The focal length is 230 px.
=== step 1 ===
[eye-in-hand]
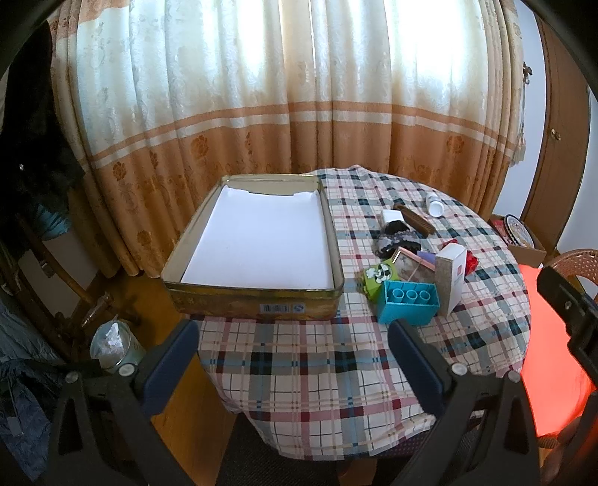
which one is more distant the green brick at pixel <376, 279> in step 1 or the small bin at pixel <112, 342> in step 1 the small bin
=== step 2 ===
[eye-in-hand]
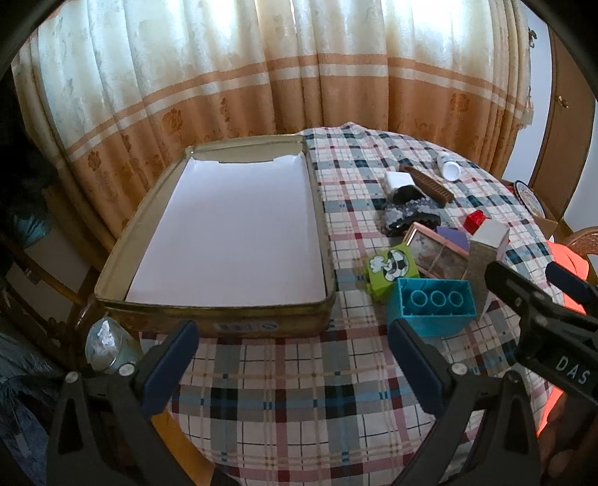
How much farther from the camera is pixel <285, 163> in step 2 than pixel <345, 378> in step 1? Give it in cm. 15 cm
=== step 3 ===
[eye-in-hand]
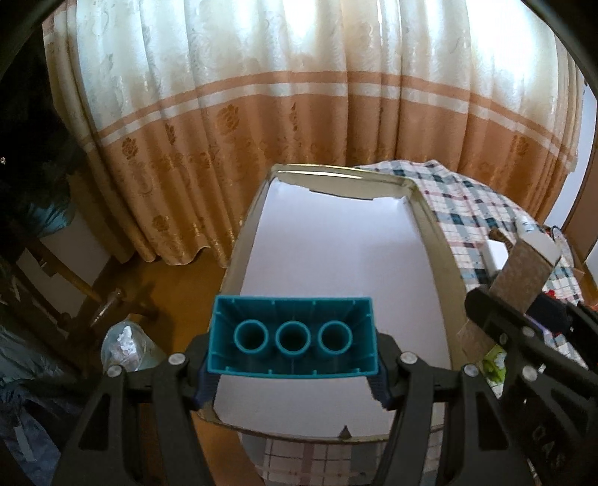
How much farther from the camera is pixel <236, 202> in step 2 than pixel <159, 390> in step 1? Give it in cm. 21 cm
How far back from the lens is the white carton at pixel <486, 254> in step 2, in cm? around 12 cm
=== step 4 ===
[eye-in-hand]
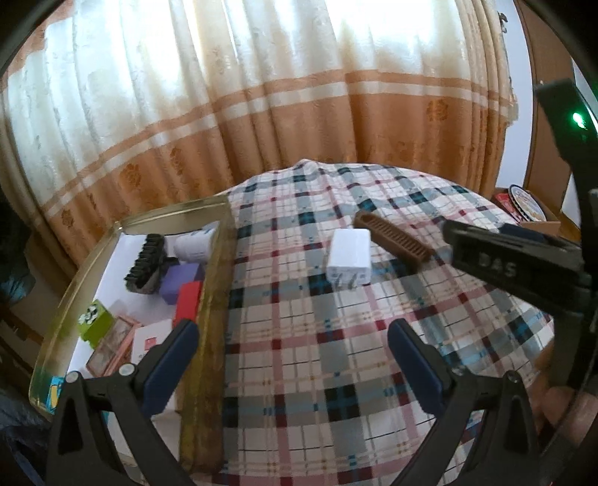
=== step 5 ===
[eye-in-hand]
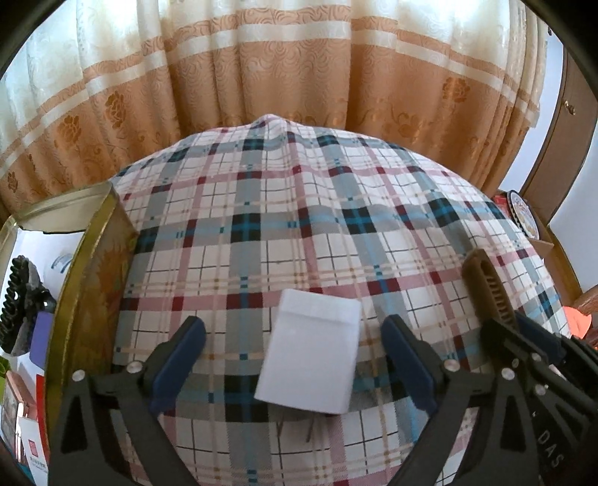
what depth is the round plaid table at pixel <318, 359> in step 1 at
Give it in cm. around 20 cm
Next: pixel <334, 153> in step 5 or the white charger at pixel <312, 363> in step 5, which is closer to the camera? the white charger at pixel <312, 363> in step 5
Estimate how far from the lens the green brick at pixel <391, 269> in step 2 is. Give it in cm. around 16 cm
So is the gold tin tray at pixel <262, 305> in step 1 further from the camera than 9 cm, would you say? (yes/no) yes
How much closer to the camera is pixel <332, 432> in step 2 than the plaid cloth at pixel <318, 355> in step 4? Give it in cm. 4 cm
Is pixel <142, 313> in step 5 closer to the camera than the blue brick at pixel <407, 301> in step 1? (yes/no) yes
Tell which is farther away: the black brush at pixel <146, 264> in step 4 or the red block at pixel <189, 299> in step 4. the black brush
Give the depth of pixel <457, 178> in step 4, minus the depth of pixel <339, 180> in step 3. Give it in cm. 27 cm
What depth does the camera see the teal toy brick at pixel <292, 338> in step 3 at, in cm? around 9 cm
